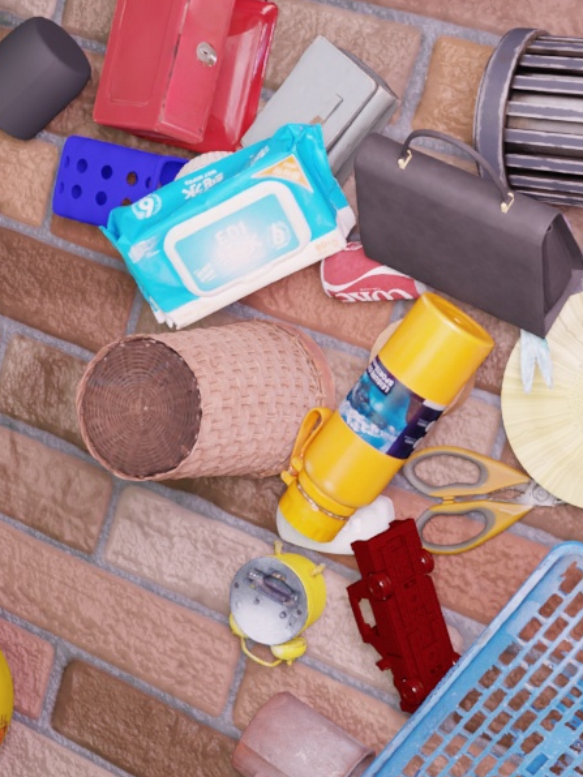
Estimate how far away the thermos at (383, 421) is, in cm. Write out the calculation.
Edge pixels: (456, 306), (285, 540)
Actual span across the line of sight: about 25.2 cm
Span in the image = sqrt((456 - 285)^2 + (540 - 306)^2) = 290 px
Focal length: about 1200 px
Depth = focal length * actual span / span in the image = 1200 * 25.2 / 290 = 104.3 cm
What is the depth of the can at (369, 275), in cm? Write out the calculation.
Edge pixels: (340, 249), (414, 299)
Actual span across the line of sight: about 8.0 cm
Span in the image = sqrt((414 - 340)^2 + (299 - 249)^2) = 89 px
Depth = focal length * actual span / span in the image = 1200 * 8.0 / 89 = 107.9 cm
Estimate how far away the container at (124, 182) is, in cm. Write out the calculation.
Edge pixels: (61, 152), (176, 177)
Actual span across the line of sight: about 11.3 cm
Span in the image = sqrt((176 - 61)^2 + (177 - 152)^2) = 118 px
Depth = focal length * actual span / span in the image = 1200 * 11.3 / 118 = 114.9 cm
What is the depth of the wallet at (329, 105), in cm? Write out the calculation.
Edge pixels: (325, 37), (244, 146)
Actual span across the line of sight: about 12.4 cm
Span in the image = sqrt((325 - 244)^2 + (146 - 37)^2) = 136 px
Depth = focal length * actual span / span in the image = 1200 * 12.4 / 136 = 109.4 cm
